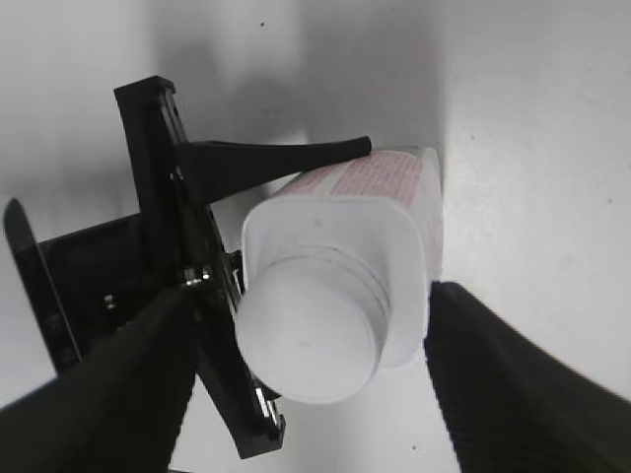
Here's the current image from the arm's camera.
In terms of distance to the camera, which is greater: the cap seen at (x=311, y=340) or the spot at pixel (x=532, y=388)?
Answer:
the cap seen at (x=311, y=340)
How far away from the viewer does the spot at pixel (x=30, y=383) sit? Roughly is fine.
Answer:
4 inches
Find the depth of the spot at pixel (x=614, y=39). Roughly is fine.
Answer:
7 inches
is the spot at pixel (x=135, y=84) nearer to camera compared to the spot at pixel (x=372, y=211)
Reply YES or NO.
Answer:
NO
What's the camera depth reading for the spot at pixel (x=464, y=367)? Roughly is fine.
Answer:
4 inches
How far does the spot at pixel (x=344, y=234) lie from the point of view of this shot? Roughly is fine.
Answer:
5 inches
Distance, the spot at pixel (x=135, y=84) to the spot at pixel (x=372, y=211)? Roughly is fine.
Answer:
4 inches
